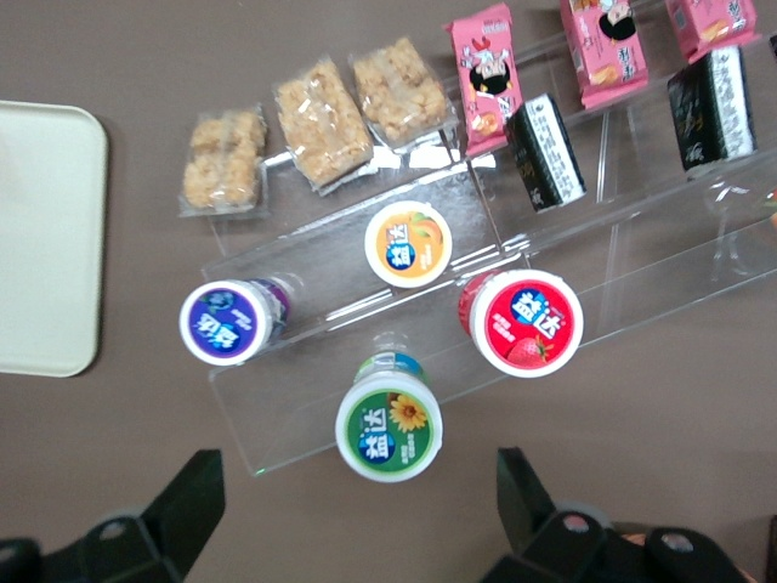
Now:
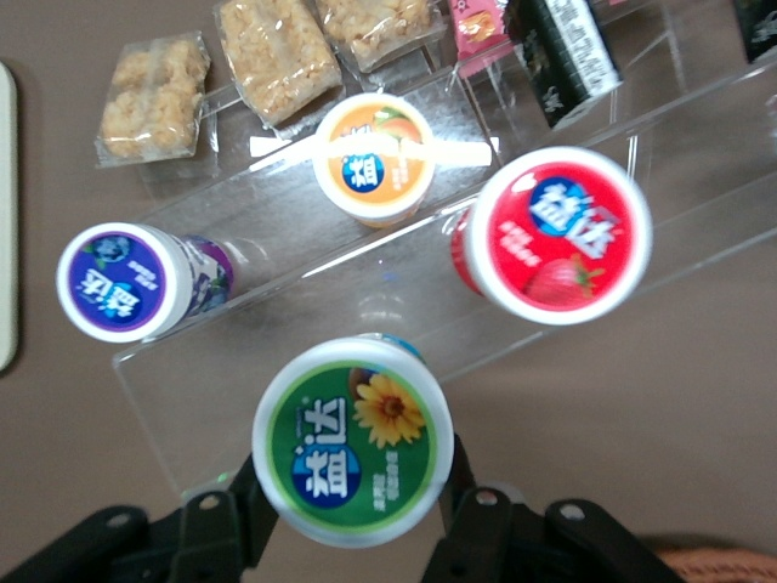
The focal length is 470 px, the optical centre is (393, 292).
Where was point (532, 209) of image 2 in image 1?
[513, 307]
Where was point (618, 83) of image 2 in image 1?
[583, 193]
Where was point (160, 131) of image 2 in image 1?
[231, 191]
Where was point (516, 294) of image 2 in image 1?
[500, 358]
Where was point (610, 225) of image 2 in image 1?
[558, 319]
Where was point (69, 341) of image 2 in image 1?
[139, 348]
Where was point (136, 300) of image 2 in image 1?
[236, 336]
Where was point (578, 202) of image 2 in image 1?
[540, 304]
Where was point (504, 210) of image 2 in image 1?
[495, 307]
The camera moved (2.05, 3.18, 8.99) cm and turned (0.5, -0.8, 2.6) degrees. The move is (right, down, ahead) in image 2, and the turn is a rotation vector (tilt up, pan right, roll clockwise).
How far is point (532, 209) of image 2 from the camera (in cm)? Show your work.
Match in image 1: (513, 307)
Lens distortion: small
Without the rotation = (513, 307) rotated by (-0.5, 0.8, -2.6) degrees = (521, 306)
Shift in y = 306 - 209 = 97 px
Pixels from centre = 306 - 292 = 14 px
Depth = (focal length · move down - pixels from centre · move ahead) / shift = (470 · 3.18 - 14 · 8.99) / 97 = (1494.6 - 125.86) / 97 = 1368.74 / 97 = 14.1 cm
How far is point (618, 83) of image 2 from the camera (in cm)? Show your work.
Match in image 1: (583, 193)
Lens distortion: small
Without the rotation = (583, 193) rotated by (-0.5, 0.8, -2.6) degrees = (586, 188)
Shift in y = 188 - 83 = 105 px
Pixels from centre = 188 - 292 = -104 px
Depth = (focal length · move down - pixels from centre · move ahead) / shift = (470 · 3.18 - (-104) · 8.99) / 105 = (1494.6 - (-934.96)) / 105 = 2429.56 / 105 = 23.1 cm
